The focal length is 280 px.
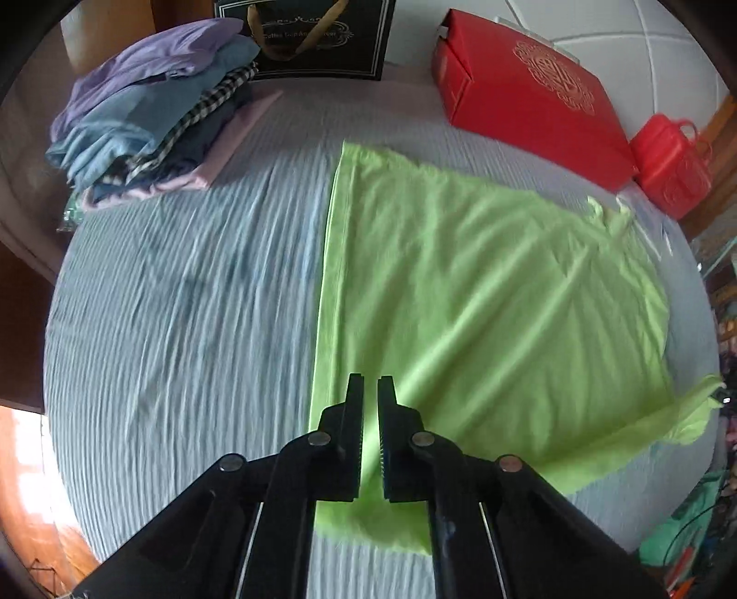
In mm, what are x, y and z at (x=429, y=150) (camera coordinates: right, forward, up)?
(76, 305, 197)

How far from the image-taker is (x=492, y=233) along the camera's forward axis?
268mm

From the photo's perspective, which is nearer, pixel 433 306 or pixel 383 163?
pixel 433 306

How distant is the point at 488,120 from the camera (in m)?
0.306

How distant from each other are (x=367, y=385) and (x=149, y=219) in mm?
290

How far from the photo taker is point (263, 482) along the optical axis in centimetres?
6.4

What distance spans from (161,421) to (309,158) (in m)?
0.298

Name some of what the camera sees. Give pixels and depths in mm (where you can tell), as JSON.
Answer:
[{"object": "pale blue bedspread", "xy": [184, 323], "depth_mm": 205}, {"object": "red box", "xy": [530, 92], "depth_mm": 243}, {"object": "lime green shirt", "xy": [484, 300], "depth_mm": 240}, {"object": "red case", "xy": [673, 171]}]

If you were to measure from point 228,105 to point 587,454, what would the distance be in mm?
568

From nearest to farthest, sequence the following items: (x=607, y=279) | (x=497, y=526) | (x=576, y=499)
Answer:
(x=497, y=526) → (x=576, y=499) → (x=607, y=279)

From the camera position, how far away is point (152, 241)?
226mm

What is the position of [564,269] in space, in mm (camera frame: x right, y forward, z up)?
(222, 262, 47)

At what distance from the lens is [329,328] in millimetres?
216

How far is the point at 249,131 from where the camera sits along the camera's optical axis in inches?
11.43

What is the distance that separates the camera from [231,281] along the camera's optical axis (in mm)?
222

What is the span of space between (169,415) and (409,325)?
0.697ft

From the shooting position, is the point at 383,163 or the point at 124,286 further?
the point at 383,163

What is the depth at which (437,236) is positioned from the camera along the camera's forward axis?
10.16 inches
